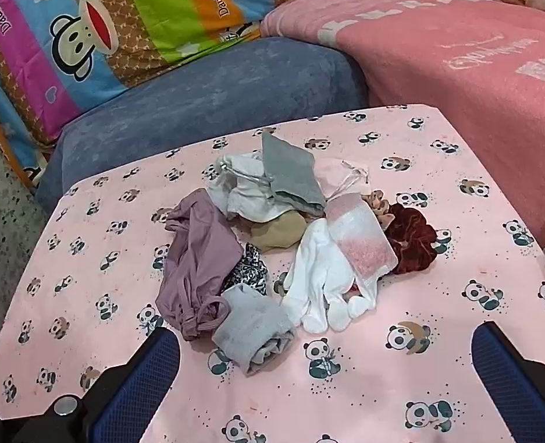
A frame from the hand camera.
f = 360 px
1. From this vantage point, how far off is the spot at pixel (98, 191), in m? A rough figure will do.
I'd say 0.56 m.
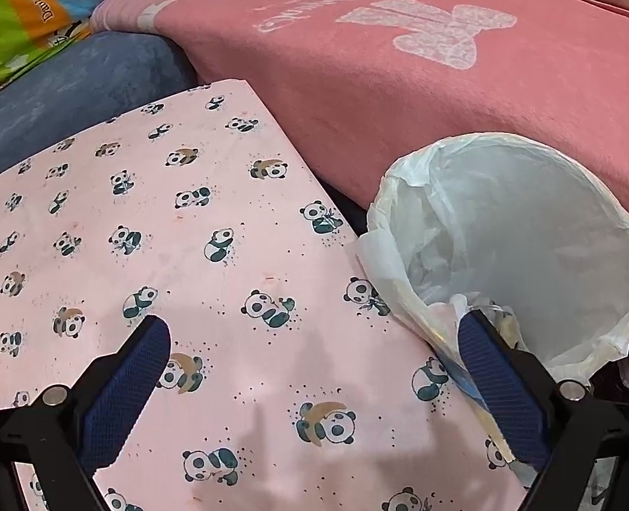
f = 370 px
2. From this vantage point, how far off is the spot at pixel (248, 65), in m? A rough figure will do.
I'd say 0.52 m.
